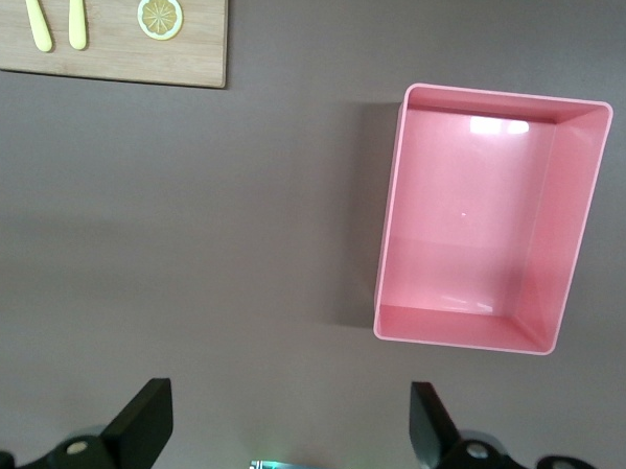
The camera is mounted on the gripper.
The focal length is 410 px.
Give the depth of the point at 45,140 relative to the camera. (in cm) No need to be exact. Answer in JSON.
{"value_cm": 60}
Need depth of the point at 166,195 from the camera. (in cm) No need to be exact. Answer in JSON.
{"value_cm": 61}
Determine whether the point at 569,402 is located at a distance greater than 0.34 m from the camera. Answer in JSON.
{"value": true}
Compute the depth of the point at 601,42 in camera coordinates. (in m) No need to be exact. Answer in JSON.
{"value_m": 0.53}
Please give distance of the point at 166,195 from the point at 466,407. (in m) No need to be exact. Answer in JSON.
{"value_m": 0.58}
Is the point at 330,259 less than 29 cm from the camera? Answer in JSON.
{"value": false}
